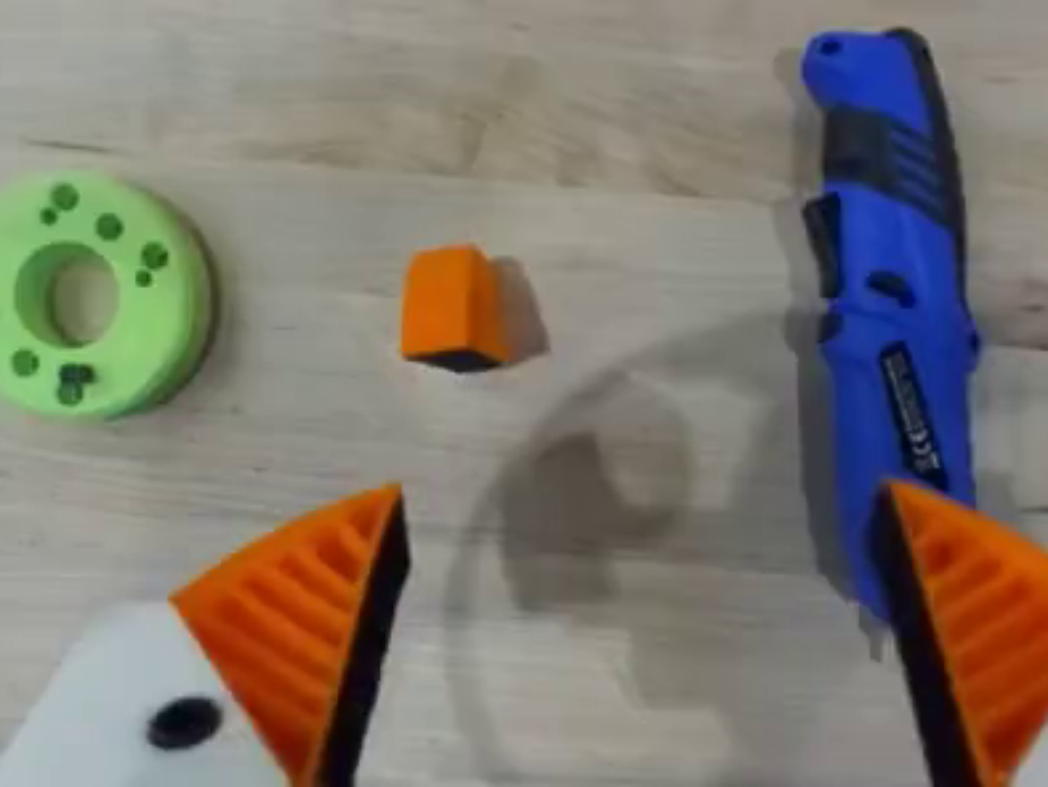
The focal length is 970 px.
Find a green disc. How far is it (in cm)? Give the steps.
Pixel: (62, 216)
Opposite edges: (81, 174), (81, 416)
Size in the image = 416 - 174 = 242 px
True size ≈ 8.6 cm
Distance from the camera = focal length * true size / size in the image = 970 * 8.6 / 242 = 34.5 cm
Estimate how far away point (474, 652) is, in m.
0.371
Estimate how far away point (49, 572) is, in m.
0.372
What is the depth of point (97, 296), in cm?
36.5
